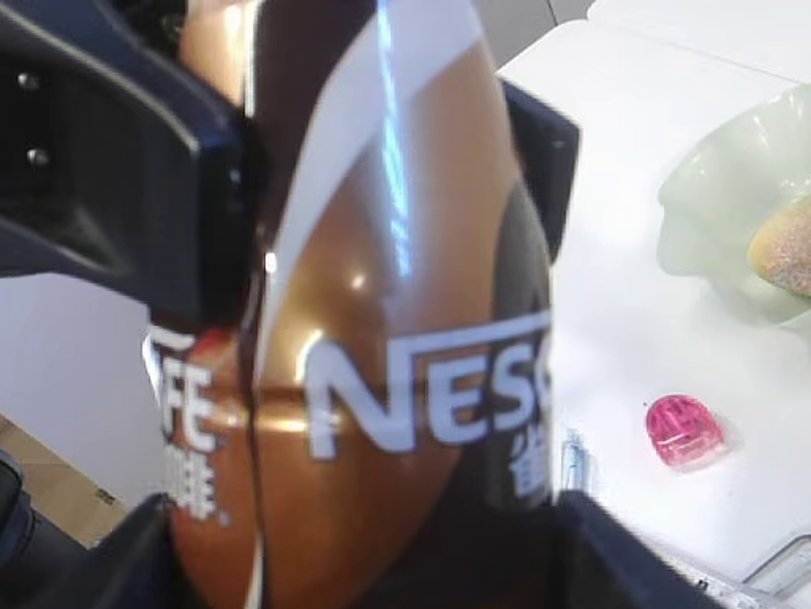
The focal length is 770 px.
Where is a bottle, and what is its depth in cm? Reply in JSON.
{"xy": [356, 427], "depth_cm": 8.6}
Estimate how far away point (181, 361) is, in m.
0.092
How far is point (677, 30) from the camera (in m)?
0.752
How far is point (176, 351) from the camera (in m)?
0.093
